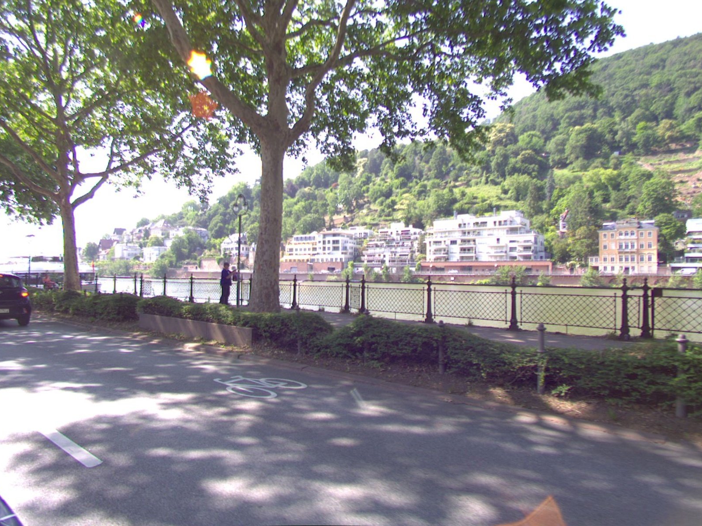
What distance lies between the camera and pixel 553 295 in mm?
10592

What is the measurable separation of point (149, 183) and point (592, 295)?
2574cm

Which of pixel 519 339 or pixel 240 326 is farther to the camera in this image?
pixel 519 339

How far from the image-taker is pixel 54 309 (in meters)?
14.6

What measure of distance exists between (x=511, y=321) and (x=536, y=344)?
212 centimetres

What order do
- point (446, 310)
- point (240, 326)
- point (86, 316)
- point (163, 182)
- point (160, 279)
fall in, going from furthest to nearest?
point (163, 182) → point (160, 279) → point (86, 316) → point (446, 310) → point (240, 326)

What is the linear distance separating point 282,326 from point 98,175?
15893mm

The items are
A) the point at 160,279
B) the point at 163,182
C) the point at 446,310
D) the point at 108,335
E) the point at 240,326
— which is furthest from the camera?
the point at 163,182

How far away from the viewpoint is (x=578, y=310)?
33.8ft

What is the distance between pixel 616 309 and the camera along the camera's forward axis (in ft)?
32.5

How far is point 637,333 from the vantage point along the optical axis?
9.74 m

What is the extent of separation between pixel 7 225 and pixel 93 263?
13.4 m

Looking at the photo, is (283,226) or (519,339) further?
(283,226)

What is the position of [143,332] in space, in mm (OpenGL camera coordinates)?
(-5108, -1646, -10396)

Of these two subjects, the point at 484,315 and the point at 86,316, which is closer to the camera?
the point at 484,315

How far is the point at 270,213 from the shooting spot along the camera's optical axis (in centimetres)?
1123

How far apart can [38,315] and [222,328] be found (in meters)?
6.26

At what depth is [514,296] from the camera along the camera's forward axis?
11.1 metres

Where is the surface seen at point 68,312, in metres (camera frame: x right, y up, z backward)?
(-9.40, -1.60, -13.89)

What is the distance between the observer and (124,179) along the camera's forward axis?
2750 centimetres

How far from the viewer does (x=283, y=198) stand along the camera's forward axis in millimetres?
11479

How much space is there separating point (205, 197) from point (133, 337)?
18116 millimetres

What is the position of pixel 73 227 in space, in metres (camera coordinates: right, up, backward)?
(-12.99, 1.63, -19.54)
